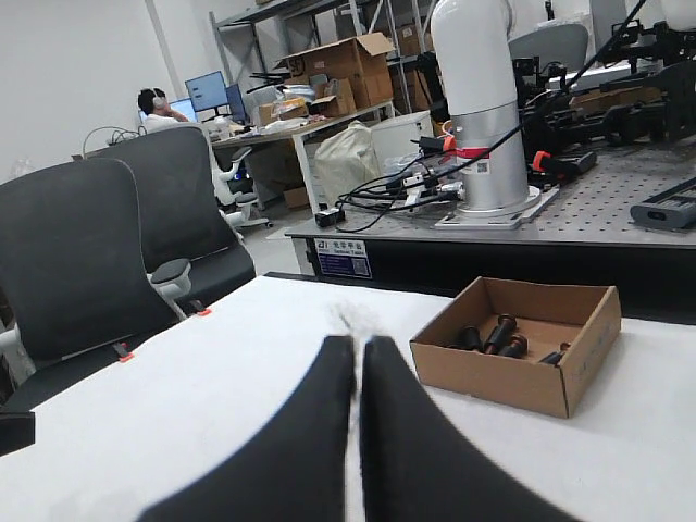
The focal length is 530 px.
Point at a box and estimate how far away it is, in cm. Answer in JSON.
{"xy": [501, 381], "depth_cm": 47.2}
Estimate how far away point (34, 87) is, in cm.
382.4
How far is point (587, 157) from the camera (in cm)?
90.8
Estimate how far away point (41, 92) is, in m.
3.86
